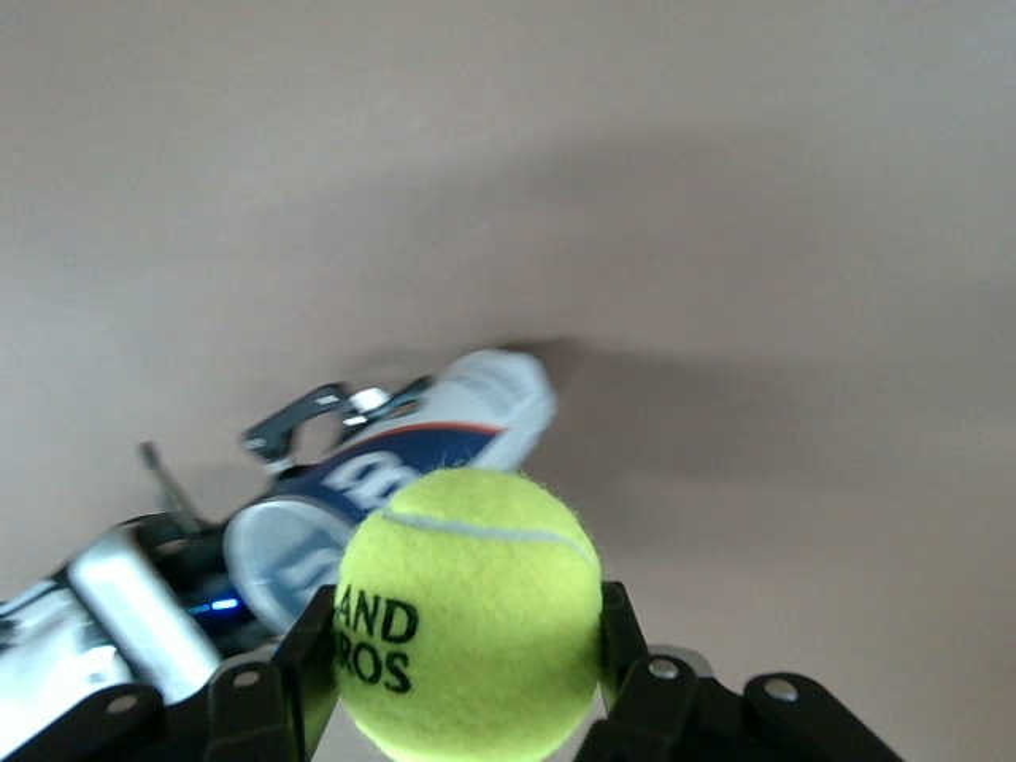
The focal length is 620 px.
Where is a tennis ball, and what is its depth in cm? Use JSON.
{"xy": [467, 594], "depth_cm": 12.0}
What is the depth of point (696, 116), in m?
0.318
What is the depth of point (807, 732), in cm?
9.3
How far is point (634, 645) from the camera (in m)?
0.124
